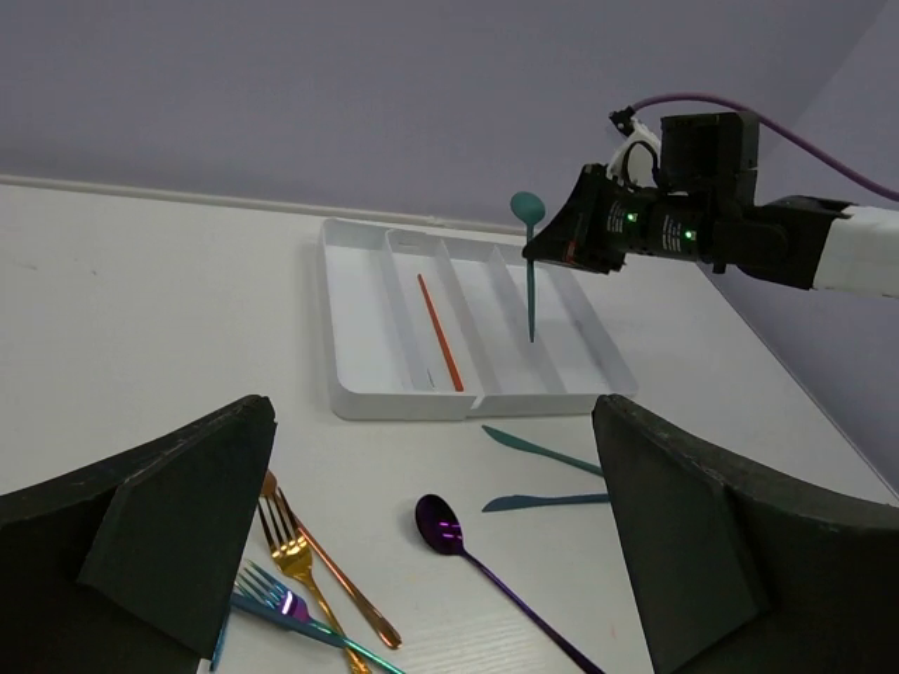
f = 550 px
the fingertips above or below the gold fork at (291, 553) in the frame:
Above
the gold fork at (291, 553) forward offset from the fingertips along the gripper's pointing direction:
5.5 centimetres
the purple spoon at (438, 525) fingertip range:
32.5 centimetres
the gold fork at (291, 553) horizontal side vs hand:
Left
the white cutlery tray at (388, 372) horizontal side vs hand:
Left
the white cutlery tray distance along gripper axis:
25.4 centimetres
